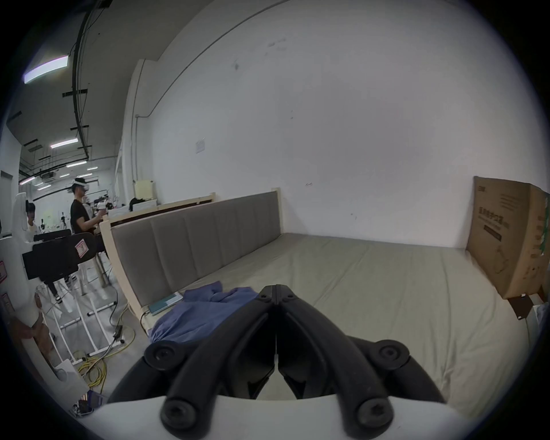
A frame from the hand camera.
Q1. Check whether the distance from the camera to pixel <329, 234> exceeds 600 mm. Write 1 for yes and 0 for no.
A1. 1

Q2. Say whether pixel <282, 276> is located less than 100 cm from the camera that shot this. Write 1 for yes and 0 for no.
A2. 1

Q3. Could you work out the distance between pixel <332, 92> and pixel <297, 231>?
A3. Around 112.4 cm.

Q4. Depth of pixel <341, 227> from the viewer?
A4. Depth: 111.9 cm.

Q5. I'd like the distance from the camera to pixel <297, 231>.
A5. Pixel <297, 231> sits about 133.8 cm away.

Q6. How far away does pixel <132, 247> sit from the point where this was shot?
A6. Roughly 46.4 cm from the viewpoint.

